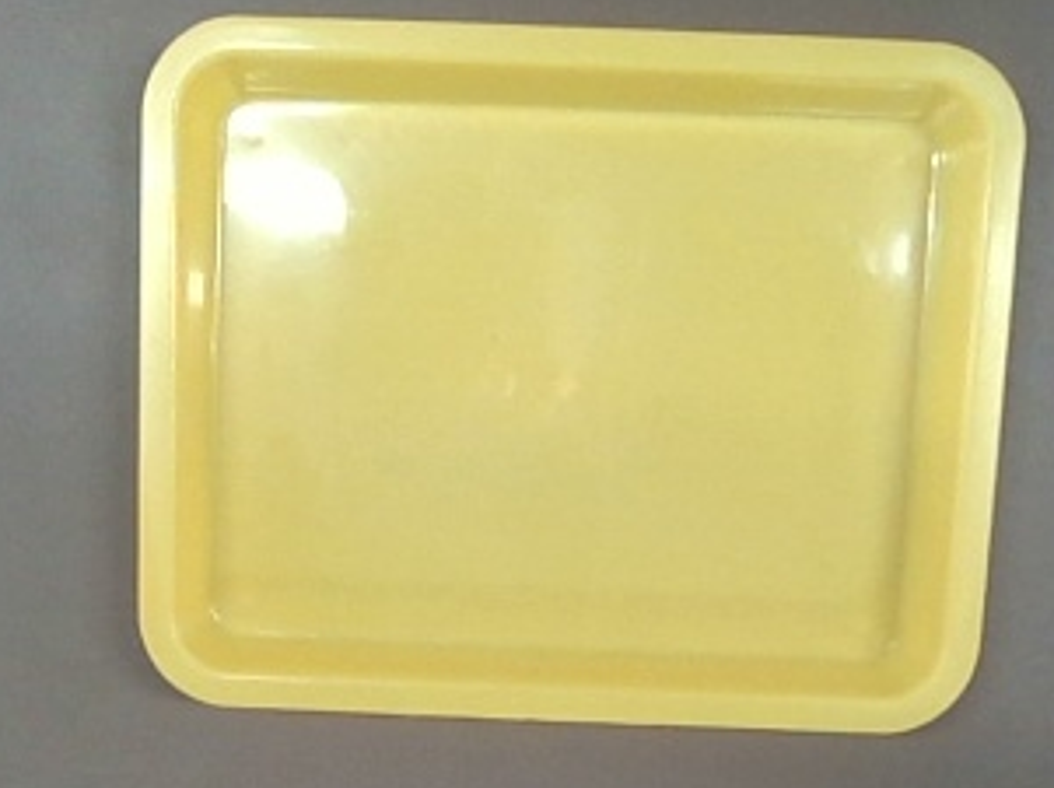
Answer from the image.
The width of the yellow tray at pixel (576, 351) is 34 cm.
